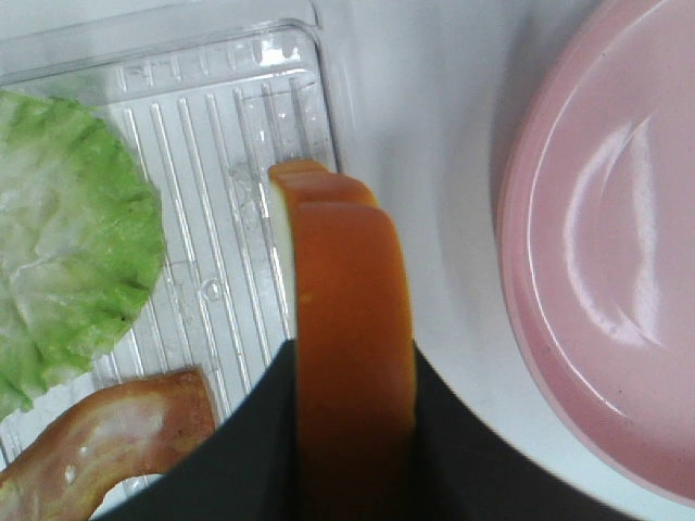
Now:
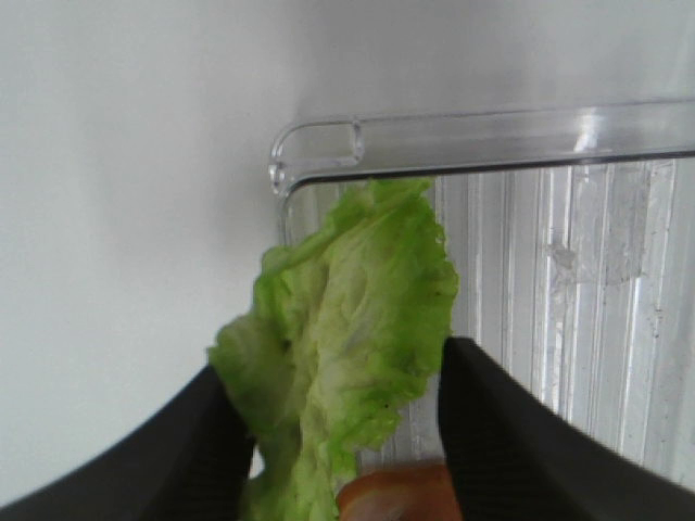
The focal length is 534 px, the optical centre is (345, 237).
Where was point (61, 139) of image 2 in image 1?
out of view
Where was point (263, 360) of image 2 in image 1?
moved
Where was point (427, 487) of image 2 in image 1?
[173, 393]
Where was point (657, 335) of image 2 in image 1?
hidden
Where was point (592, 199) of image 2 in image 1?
[258, 125]
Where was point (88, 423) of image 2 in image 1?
out of view
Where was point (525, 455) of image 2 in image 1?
on the gripper
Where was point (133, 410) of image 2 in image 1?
out of view
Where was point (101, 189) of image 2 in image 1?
out of view
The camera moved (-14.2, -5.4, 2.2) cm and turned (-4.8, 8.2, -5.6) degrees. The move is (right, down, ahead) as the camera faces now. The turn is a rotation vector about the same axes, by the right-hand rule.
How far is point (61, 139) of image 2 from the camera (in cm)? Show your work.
Match in image 1: out of view, so can't triangulate
Estimated depth ≈ 16.4 cm
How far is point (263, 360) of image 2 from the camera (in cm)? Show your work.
Match in image 1: it moved, so can't triangulate
Estimated depth ≈ 9.8 cm
